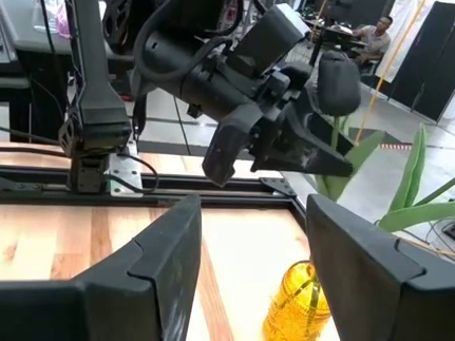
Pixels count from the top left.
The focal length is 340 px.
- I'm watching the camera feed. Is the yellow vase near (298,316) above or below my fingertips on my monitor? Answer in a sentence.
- The yellow vase near (298,316) appears below the fingertips in the photo.
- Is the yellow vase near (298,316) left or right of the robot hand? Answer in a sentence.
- The side of the gripper that the yellow vase near (298,316) is on is the right.
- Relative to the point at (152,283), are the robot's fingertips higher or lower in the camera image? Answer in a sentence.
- In the camera image, the robot's fingertips appear higher than the point at (152,283).
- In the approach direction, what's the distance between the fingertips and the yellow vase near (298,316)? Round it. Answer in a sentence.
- The yellow vase near (298,316) lies ahead of the gripper tips, along the gripper axis, by 19 cm.
